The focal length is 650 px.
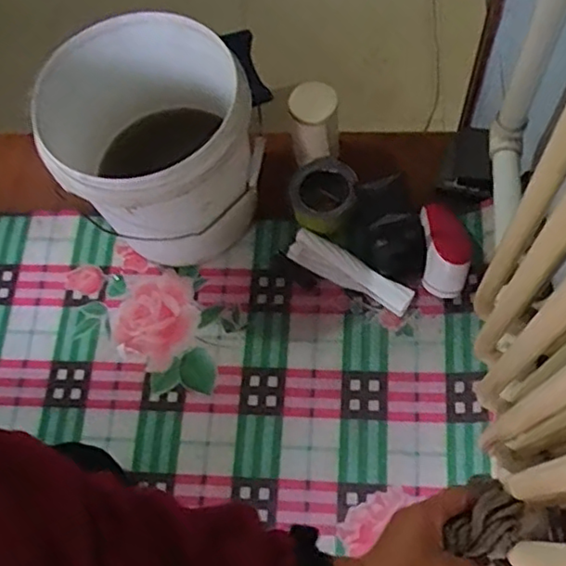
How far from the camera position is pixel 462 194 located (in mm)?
925

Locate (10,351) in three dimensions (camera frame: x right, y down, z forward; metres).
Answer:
(-0.388, 0.097, 0.941)

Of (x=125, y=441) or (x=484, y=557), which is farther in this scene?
(x=125, y=441)

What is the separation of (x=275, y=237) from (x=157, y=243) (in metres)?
0.183

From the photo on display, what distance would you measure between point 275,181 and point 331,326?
0.260 m

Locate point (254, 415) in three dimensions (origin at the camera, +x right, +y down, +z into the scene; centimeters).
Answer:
(-3.8, 17.8, 87.6)

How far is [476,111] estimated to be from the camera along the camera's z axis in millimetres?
1235

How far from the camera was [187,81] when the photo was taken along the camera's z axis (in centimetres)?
90.1

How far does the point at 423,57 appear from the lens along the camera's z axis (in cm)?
174.0

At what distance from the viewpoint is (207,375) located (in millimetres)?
896

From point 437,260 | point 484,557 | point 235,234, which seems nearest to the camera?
point 484,557

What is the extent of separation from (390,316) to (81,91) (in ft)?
1.711

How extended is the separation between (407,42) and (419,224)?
100.0 centimetres

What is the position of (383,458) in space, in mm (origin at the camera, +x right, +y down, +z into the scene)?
(131, 229, 841)

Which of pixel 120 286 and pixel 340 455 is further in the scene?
pixel 120 286

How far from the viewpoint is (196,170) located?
0.742 m

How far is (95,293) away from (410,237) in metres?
0.458

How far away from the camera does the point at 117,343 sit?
0.922 metres

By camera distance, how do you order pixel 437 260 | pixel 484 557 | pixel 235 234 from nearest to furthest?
pixel 484 557 < pixel 437 260 < pixel 235 234

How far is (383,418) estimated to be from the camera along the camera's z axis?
858 mm

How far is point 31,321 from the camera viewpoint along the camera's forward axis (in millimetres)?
942

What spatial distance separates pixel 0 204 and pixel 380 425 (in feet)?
2.313

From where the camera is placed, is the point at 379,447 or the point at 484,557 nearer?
the point at 484,557
